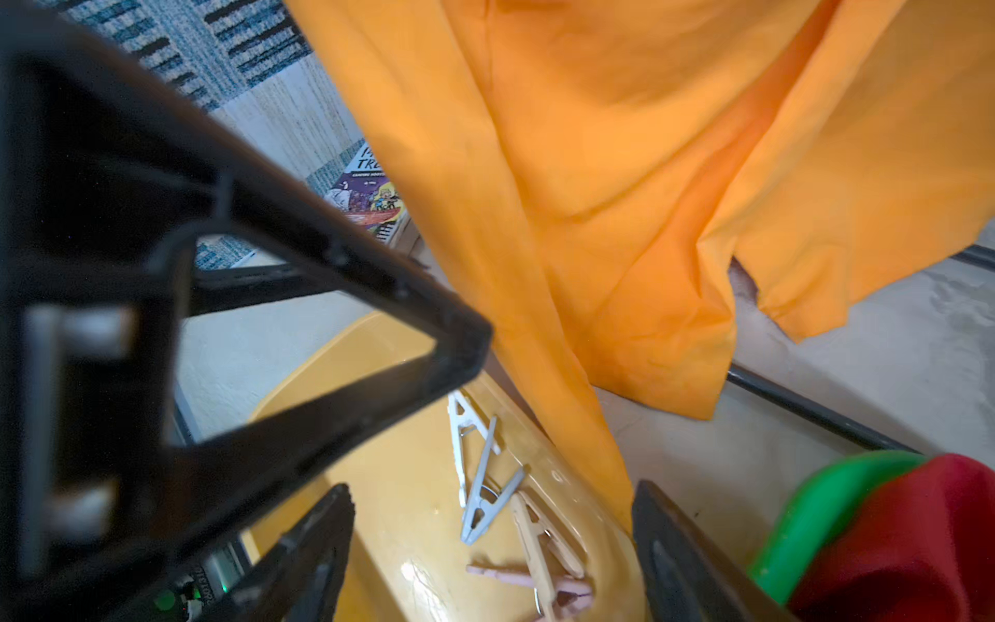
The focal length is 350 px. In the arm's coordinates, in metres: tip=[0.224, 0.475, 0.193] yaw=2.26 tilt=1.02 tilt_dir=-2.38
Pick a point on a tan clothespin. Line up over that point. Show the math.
Tan clothespin: at (537, 527)
Where the gripper would land: (521, 527)
Gap right in the image ≈ 0.011 m
Gap up in the image ≈ 0.000 m
Image right, in the arm's axes = (cos(yaw), sin(yaw)) = (cos(2.26), sin(2.26)) = (-0.636, 0.772)
Image up, in the arm's axes = (-sin(yaw), cos(yaw)) = (-0.772, -0.636)
Move = gap right × image right + gap up × image up = 0.011 × (-0.636, 0.772) + 0.000 × (-0.772, -0.636) = (-0.007, 0.008) m
New position = tip + move = (0.224, 0.475) + (-0.007, 0.008) = (0.217, 0.483) m
Distance to move = √((-0.007)² + 0.008²) = 0.011 m
Lined up already (within 0.02 m)? 0.011 < 0.02, so yes
